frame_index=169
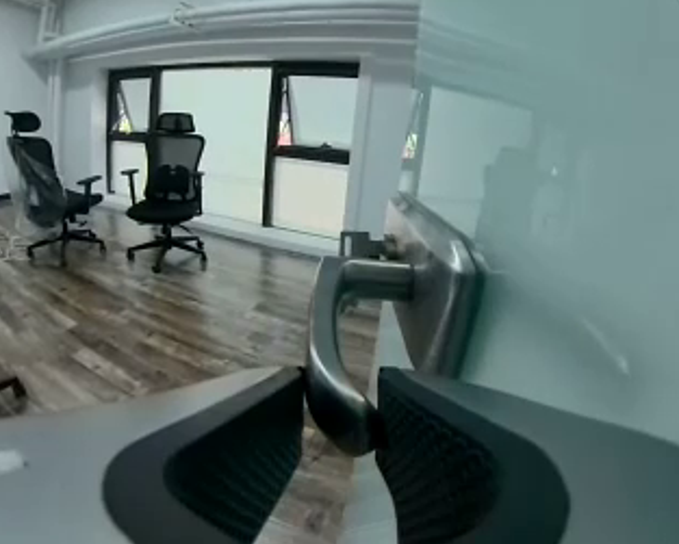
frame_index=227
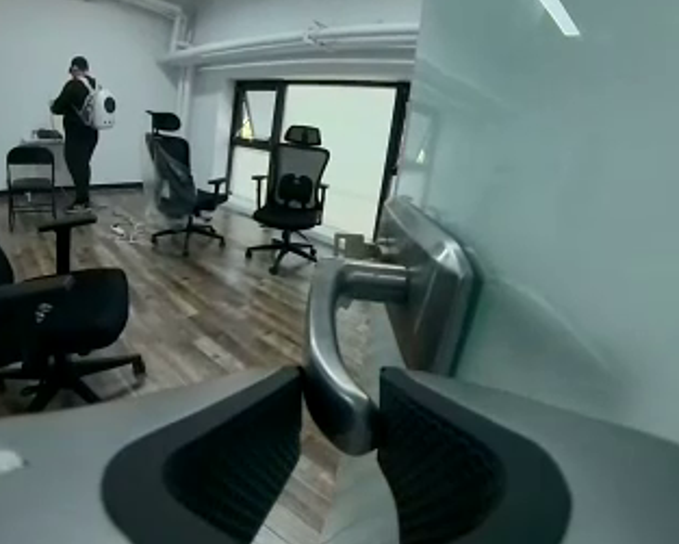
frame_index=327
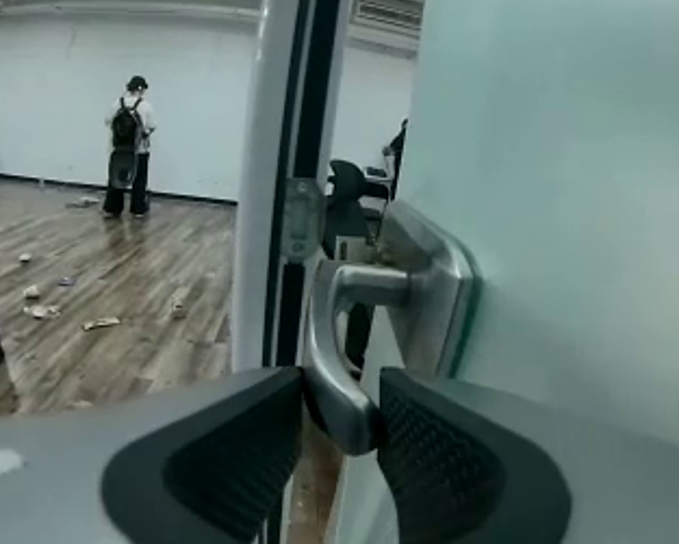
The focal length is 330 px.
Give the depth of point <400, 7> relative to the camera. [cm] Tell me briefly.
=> Roughly 336 centimeters from the viewpoint.
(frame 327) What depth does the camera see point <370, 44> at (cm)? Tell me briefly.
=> Roughly 364 centimeters.
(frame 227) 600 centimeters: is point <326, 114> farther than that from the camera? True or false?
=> False
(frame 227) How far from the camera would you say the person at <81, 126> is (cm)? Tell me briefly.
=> Close to 261 centimeters.
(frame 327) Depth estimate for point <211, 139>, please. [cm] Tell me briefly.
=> Somewhere near 376 centimeters.
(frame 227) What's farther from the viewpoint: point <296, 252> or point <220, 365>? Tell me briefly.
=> point <296, 252>
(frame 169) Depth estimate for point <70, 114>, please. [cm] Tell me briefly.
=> Somewhere near 313 centimeters.
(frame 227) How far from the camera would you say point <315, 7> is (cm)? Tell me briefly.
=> 256 centimeters from the camera.
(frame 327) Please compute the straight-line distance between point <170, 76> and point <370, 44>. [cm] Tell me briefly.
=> roughly 265 centimeters
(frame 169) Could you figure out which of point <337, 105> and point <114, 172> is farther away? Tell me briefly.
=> Point <114, 172> is further away.
